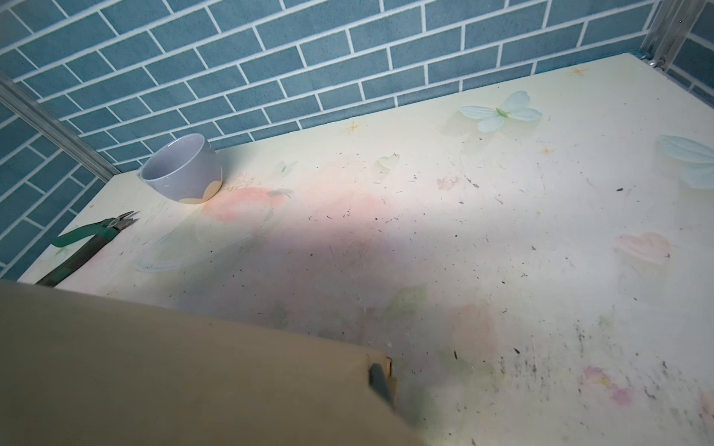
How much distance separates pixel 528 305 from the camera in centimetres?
22.8

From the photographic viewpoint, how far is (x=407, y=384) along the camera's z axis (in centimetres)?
21.6

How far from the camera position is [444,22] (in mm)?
415

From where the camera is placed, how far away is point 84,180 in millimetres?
649

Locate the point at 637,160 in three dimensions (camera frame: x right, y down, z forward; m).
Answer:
(0.314, -0.080, 0.288)

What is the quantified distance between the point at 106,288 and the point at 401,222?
1.545ft

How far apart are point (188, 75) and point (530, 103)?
2.059ft

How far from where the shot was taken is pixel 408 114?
46.2 cm

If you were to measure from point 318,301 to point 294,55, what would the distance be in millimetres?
427

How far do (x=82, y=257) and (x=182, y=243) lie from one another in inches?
8.12

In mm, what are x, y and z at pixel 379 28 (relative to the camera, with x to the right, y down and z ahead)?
(28, -325, 426)

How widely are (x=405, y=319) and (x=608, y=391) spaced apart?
0.504 ft

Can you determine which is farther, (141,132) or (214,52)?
(141,132)

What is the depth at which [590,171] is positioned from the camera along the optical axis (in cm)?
29.4

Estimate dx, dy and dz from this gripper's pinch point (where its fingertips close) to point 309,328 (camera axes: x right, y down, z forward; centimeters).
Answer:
(-5.6, 4.4, 17.5)

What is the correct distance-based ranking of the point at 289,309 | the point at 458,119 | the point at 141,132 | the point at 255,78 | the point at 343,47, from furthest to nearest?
the point at 141,132 > the point at 255,78 > the point at 343,47 > the point at 458,119 > the point at 289,309

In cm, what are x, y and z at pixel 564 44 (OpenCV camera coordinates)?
(34.5, -30.4, 43.1)

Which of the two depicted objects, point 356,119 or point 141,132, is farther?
point 141,132

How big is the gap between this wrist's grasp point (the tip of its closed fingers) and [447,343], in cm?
15.8

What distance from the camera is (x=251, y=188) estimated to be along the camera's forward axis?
0.454m

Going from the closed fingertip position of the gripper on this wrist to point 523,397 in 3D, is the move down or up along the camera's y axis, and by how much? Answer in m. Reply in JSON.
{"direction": "down", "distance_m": 0.066}

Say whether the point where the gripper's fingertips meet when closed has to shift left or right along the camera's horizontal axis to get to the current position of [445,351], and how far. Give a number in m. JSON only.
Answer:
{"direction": "right", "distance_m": 0.074}

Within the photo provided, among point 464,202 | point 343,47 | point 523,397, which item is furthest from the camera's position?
point 343,47

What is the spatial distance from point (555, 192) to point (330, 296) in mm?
281

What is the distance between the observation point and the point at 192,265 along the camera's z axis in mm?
374

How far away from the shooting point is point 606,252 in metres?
0.237

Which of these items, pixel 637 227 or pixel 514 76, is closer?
pixel 637 227
